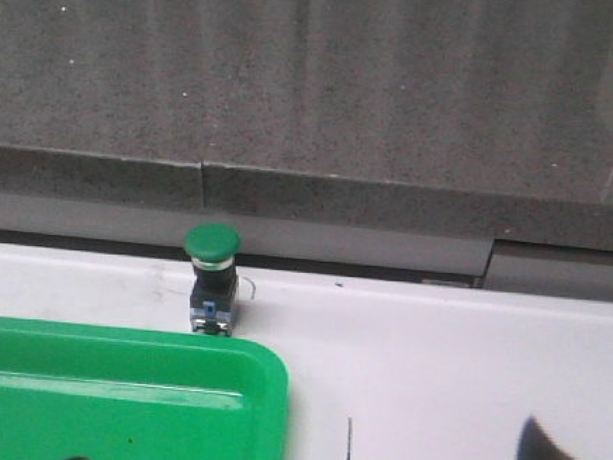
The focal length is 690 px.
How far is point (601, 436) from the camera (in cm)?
45.6
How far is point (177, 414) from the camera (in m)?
0.450
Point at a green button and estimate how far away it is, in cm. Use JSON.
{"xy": [211, 244], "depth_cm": 46.8}
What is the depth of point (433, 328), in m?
0.526
